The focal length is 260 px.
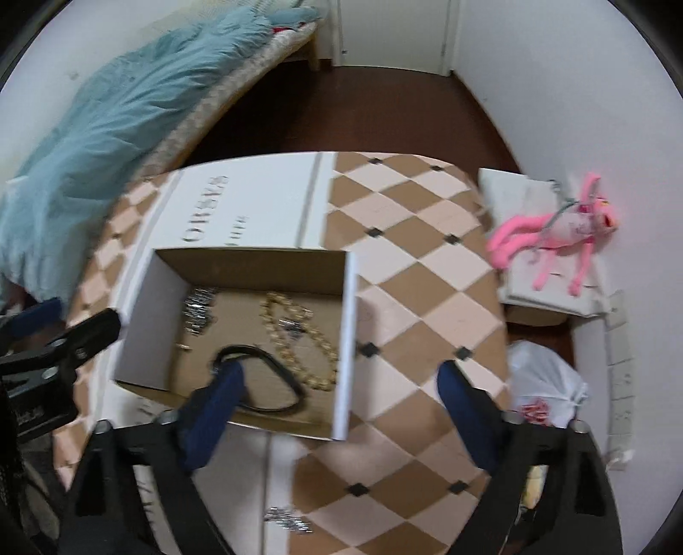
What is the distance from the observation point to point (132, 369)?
0.526 ft

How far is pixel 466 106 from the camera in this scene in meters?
1.219

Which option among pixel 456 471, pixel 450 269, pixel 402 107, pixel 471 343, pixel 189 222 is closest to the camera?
pixel 456 471

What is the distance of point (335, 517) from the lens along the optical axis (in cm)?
15.5

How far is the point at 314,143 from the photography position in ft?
3.382

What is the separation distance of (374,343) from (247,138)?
1.266 metres

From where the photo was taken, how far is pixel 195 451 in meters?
0.064

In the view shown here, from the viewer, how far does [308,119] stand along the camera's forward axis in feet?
3.711

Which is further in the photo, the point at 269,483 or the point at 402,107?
the point at 402,107

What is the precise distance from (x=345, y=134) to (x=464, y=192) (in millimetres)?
979

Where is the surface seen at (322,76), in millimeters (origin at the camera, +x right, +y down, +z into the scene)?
(-124, -1542, 1433)

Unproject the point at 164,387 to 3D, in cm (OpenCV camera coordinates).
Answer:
(-16.9, 9.4, 20.2)

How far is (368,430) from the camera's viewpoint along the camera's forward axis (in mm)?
188

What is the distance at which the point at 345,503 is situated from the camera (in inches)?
6.34

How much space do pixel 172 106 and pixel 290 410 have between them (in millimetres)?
623

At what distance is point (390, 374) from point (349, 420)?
51 millimetres

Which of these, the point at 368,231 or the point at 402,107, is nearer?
the point at 368,231

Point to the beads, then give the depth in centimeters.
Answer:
[299,342], 21.9 centimeters
